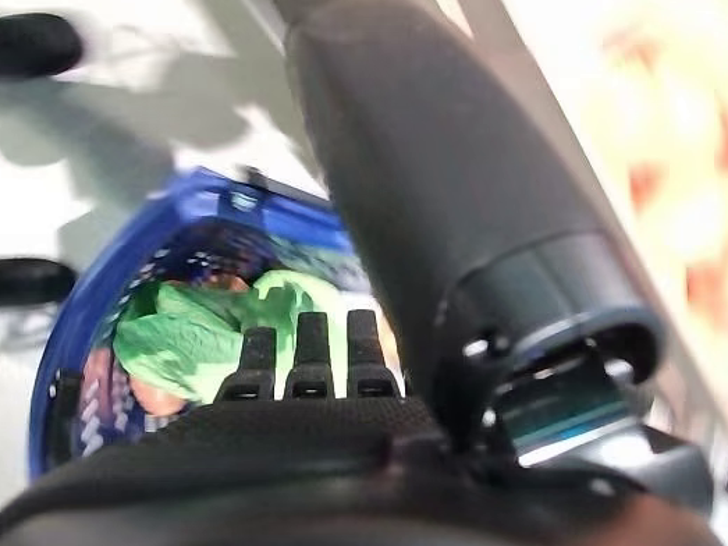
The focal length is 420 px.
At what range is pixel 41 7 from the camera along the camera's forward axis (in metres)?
0.487

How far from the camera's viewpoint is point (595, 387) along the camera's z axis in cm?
5.8

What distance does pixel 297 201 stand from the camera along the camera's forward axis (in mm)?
315

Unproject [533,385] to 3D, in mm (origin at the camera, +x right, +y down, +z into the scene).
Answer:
(24, 16, 59)

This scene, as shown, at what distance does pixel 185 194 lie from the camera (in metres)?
0.275

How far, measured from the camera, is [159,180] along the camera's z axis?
1.824ft

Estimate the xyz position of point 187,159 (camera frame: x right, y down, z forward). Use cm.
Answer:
(-23.9, -15.3, 56.6)

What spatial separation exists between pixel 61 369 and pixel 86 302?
0.046 metres

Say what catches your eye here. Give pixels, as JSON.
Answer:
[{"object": "greens", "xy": [192, 333]}]

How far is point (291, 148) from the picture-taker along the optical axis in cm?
61.8

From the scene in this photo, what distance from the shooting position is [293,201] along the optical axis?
31.3 cm

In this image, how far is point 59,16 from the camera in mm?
495
